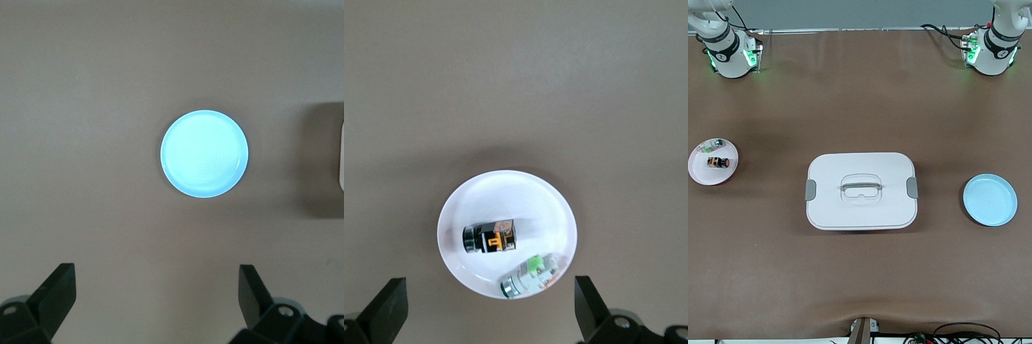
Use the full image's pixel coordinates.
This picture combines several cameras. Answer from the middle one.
- the orange switch near (491, 237) from gripper fingertips: 19.9 centimetres.
